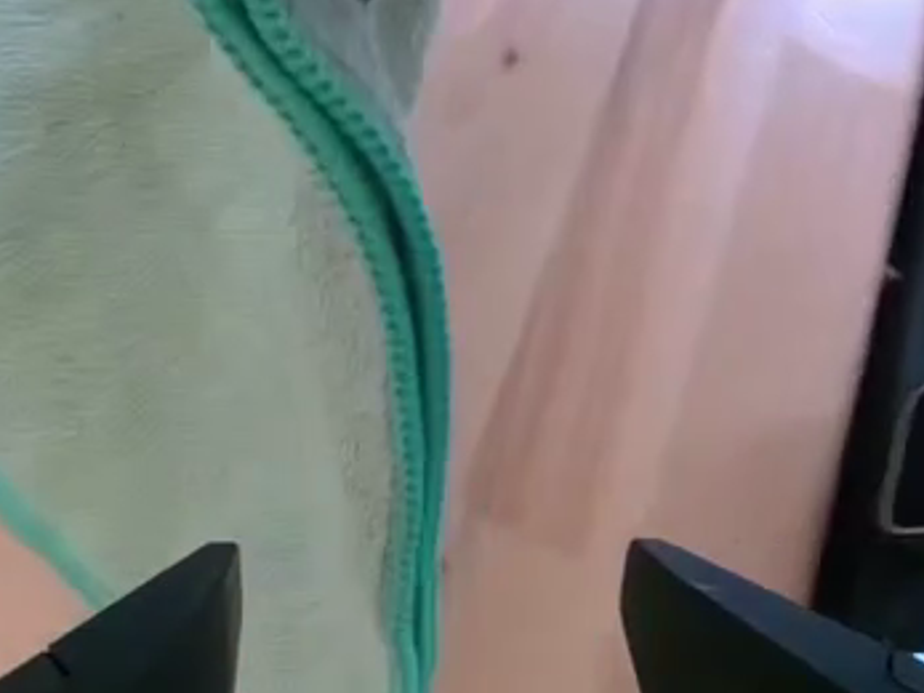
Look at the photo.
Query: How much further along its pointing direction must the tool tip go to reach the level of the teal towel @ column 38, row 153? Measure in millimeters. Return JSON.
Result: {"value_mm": 125}
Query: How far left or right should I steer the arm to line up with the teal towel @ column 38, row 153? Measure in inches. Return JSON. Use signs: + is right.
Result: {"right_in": -3}
